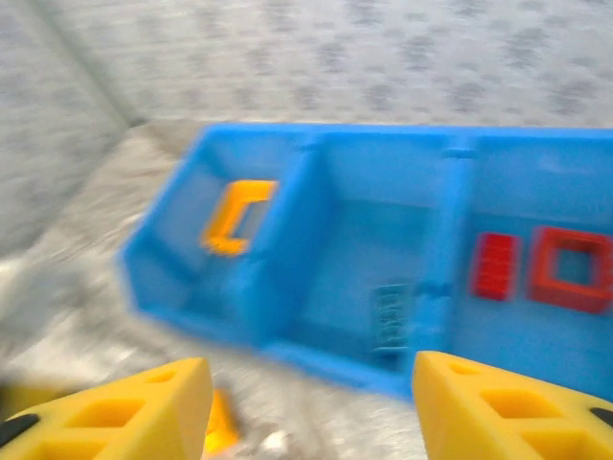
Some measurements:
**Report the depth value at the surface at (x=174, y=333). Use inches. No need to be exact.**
Depth: 17 in.

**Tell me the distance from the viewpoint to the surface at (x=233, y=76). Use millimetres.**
Close to 602 mm.

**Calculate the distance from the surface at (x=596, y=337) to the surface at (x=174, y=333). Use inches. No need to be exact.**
Just about 17 in.

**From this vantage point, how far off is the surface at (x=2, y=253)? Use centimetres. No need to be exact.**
Somewhere near 63 cm.

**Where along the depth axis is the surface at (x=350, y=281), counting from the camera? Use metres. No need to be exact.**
That's 0.41 m.

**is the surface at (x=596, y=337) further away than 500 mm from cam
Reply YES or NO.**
NO

